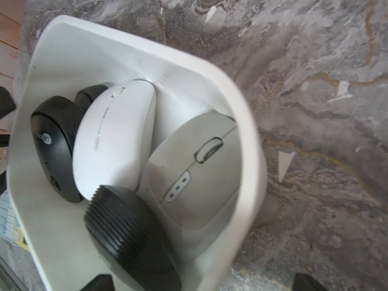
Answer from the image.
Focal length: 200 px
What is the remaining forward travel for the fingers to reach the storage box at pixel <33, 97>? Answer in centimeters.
about 13.7 centimeters
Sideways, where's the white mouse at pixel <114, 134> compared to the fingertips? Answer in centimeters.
left: 6.4 centimeters
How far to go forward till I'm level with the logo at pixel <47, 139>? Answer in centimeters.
about 9.4 centimeters
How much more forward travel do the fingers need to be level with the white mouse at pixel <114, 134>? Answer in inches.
about 2.8 inches
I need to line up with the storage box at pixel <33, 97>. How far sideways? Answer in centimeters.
left: 16.6 centimeters
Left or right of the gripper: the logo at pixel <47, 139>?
left
